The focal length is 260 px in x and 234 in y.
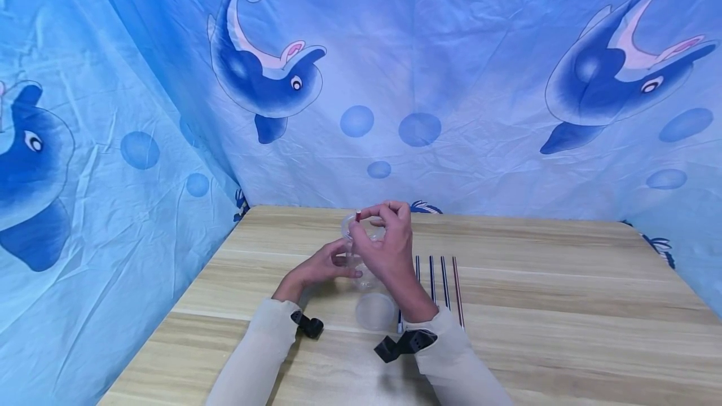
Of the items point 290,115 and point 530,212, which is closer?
point 290,115

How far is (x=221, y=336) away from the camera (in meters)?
0.469

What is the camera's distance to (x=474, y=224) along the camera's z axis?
0.677 m

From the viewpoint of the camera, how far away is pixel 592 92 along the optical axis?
463 mm

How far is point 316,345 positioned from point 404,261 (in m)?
0.262

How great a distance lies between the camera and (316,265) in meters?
0.478

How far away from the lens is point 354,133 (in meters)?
0.573

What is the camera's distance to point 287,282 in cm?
45.8

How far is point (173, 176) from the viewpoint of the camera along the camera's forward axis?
547mm

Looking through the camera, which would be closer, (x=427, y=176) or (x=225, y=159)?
(x=427, y=176)

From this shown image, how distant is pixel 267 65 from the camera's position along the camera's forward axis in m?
0.494

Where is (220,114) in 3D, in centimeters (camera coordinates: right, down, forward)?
(-32.8, -22.0, 58.5)

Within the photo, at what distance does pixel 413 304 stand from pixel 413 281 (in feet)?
0.099

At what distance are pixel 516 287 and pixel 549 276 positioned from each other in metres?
0.081

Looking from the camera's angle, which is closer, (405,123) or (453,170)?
(405,123)

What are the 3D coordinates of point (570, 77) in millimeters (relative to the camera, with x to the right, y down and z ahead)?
(348, -239, 449)

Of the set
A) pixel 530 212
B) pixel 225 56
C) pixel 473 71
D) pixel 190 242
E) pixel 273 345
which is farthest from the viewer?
pixel 530 212

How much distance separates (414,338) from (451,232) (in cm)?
37.6

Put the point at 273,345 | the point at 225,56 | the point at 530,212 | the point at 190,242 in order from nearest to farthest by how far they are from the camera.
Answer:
the point at 273,345
the point at 225,56
the point at 190,242
the point at 530,212

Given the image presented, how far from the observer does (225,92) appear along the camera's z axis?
547 millimetres

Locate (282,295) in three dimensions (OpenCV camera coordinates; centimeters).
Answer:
(-14.2, 17.2, 43.8)

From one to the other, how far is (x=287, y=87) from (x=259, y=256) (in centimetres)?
42.2

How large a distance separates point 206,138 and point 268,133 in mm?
193
